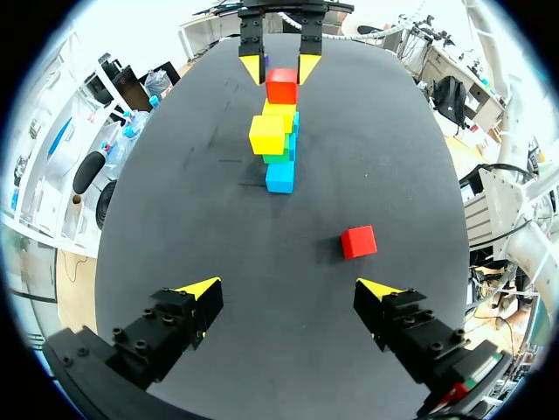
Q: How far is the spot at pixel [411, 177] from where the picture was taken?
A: Around 24.1 centimeters.
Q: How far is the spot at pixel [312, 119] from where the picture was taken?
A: Around 27.5 centimeters.
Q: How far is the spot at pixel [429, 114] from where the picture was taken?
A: Around 29.9 centimeters.
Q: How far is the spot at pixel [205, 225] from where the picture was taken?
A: Around 22.3 centimeters.
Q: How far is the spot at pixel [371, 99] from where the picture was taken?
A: Around 30.0 centimeters.
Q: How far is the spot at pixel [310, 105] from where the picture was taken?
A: Around 28.7 centimeters.
